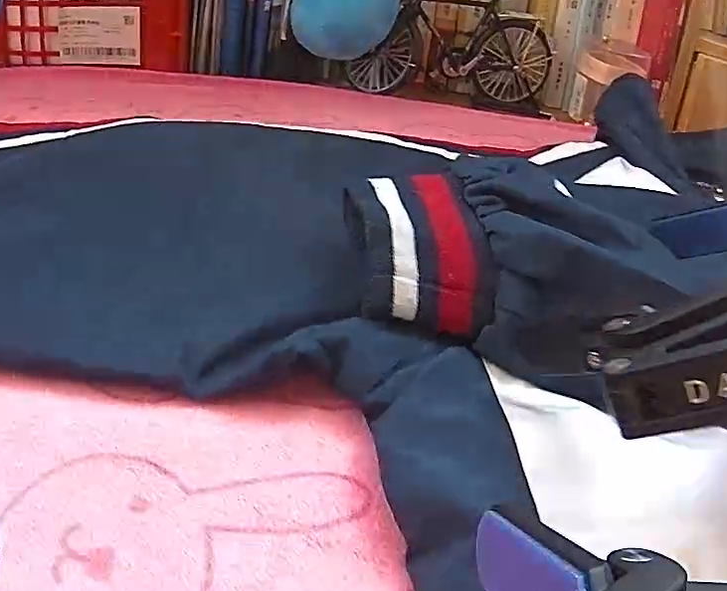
How far away from the viewer does the point at [342, 7] sit? Reply in plain English.
=> The image puts the point at [342, 7] at a depth of 45.6 cm.
Distance of the spot at pixel [556, 352] from camera < 50 cm?
=> Yes
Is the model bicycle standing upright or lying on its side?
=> Standing upright
Estimate the distance between the camera and the model bicycle at [462, 38]. Reply in plain English.
=> The model bicycle at [462, 38] is at a depth of 52.6 cm.
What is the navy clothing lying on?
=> The navy clothing is lying on a pink surface with a rabbit design.
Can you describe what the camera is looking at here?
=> A dark navy garment with white sections and a cuff striped in white and red is spread over a pink surface with a rabbit face drawn on it. Behind it are a small bicycle model, a round blue object, a red container with a white label and some books. Parts of a black gripper show at the right and bottom edges.
Depth reading at the spot at pixel [61, 208]? Reply in plain English.
=> The camera is separated from the spot at pixel [61, 208] by 30.1 cm.
